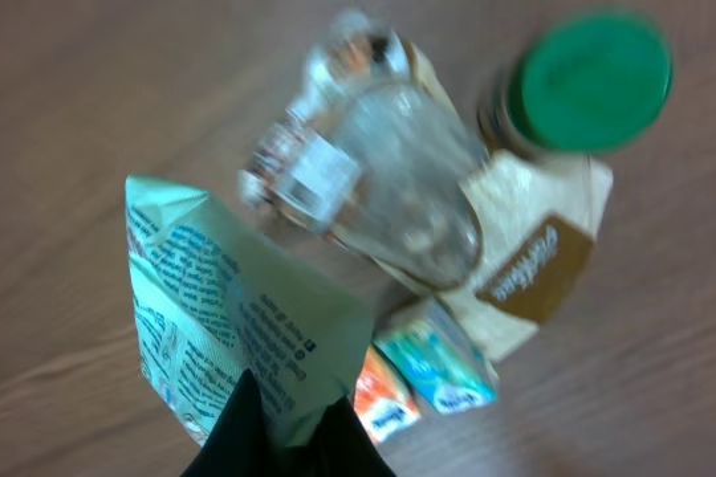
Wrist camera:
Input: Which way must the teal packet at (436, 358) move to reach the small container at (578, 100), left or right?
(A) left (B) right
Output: B
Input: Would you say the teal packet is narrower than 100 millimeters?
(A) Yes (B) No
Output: A
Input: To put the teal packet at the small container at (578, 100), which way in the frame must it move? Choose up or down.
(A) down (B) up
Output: B
